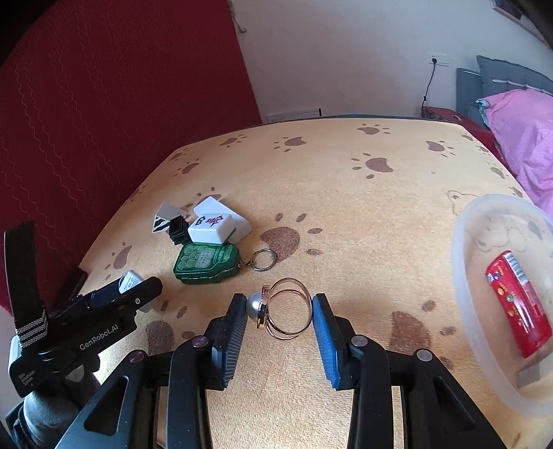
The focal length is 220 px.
**Question:** So which is further, the spot at pixel (339, 111) or the spot at pixel (391, 275)? Reply in plain English.
**Answer:** For the spot at pixel (339, 111) versus the spot at pixel (391, 275), the deeper object is the spot at pixel (339, 111).

**Question:** What's the z-distance of the spot at pixel (213, 85) from the camera in centimeters? A rough figure will do. Reply in plain English.
**Answer:** The photo places the spot at pixel (213, 85) at a depth of 86 cm.

**Question:** Say the depth of the spot at pixel (334, 121). Measure in centimeters. A rough figure will do. Reply in plain English.
**Answer:** The spot at pixel (334, 121) appears at a camera distance of 43 cm.

**Question:** From this vantage point, how far off is the spot at pixel (409, 198) in centimeters? A rough figure will do. Reply in plain English.
**Answer:** The spot at pixel (409, 198) lies at roughly 22 cm from the camera.

**Question:** distance camera the spot at pixel (232, 77)
Measure in centimeters. A rough figure will do. Reply in plain English.
**Answer:** In this image, the depth of the spot at pixel (232, 77) is roughly 107 cm.

